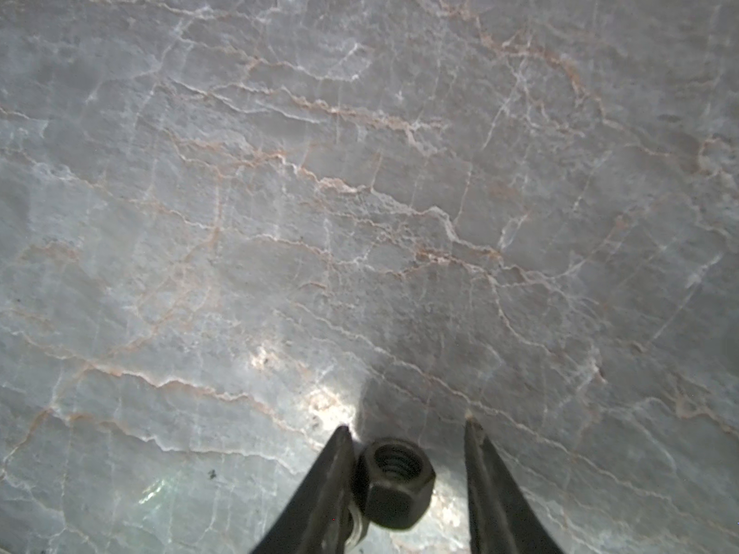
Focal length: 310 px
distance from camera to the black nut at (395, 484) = 3.3 in
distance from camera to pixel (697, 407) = 3.3 in
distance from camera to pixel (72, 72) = 4.6 in
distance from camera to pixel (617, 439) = 3.5 in
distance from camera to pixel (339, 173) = 4.0 in
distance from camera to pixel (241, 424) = 4.5 in
